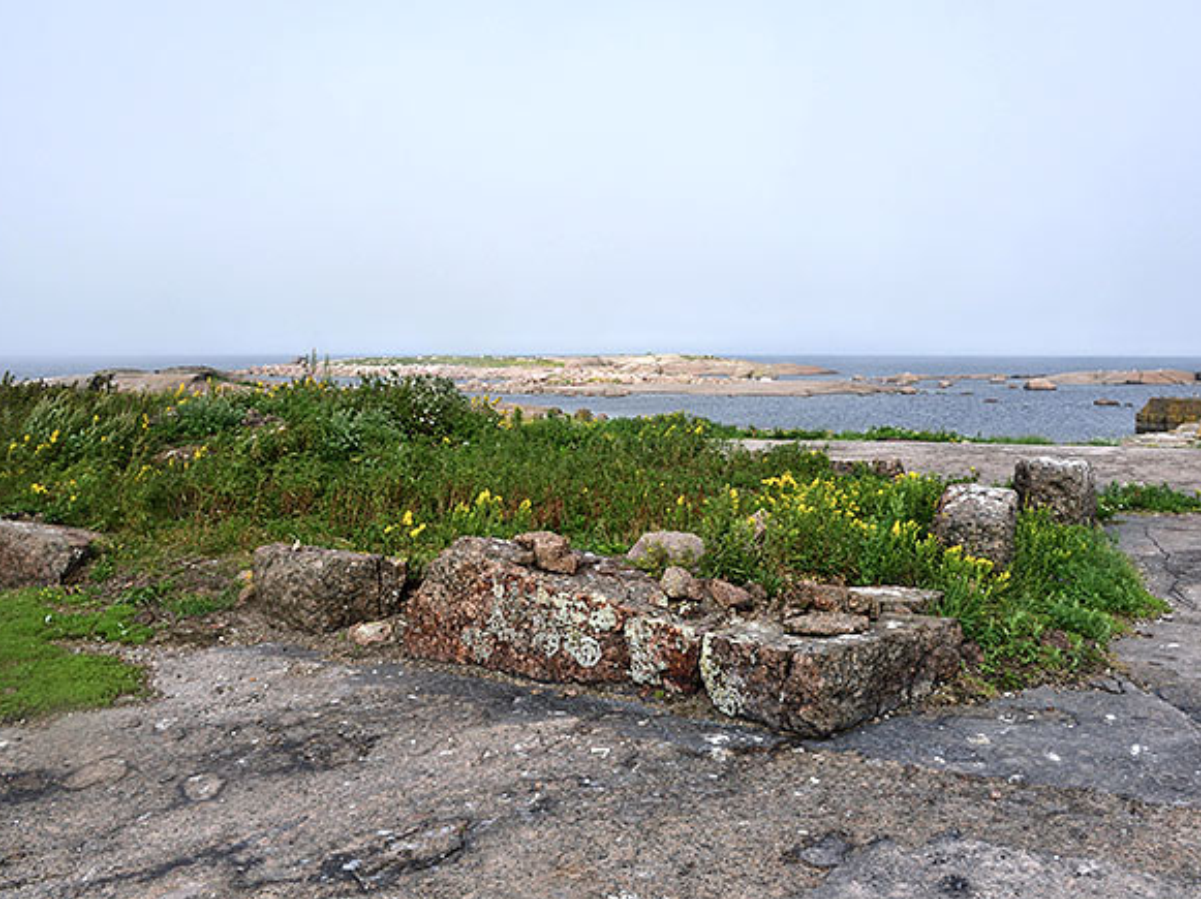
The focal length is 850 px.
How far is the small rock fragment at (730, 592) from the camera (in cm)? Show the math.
Opposite edges: (706, 586), (755, 604)
Physical size ~ 32.7 cm
Size in the image = sqrt((755 - 706)**2 + (604 - 586)**2) = 52 px
Distance = focal length * physical size / size in the image = 850 * 32.7 / 52 = 534.5 cm
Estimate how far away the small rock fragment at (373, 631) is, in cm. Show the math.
Opposite edges: (347, 636), (393, 631)
Physical size ~ 33.7 cm
Size in the image = sqrt((393 - 347)**2 + (636 - 631)**2) = 46 px
Distance = focal length * physical size / size in the image = 850 * 33.7 / 46 = 622.7 cm
